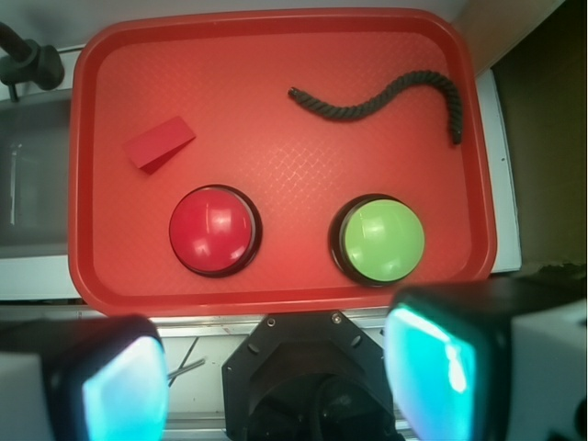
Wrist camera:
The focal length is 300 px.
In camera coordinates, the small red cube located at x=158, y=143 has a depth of 28.9 centimetres.
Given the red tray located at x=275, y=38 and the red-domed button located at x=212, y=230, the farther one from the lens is the red tray.
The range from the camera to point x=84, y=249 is 28.4 centimetres.
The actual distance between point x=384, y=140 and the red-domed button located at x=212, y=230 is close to 19.3 centimetres.
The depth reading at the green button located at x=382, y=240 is 26.4 centimetres.
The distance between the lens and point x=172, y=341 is 28.7 centimetres.
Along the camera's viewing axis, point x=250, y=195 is 29.9 centimetres out.
